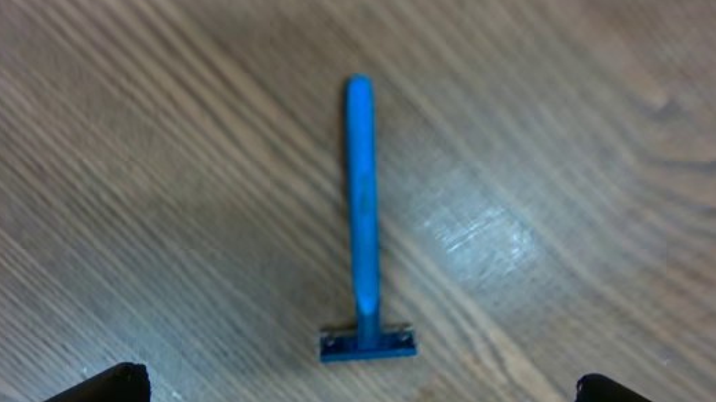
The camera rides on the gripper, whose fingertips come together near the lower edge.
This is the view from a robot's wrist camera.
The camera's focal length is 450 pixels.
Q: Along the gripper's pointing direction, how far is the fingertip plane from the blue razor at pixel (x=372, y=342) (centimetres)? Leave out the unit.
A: 7.1
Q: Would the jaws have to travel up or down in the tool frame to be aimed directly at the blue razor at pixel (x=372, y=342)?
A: down
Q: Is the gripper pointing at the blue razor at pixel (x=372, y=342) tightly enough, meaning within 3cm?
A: Nope
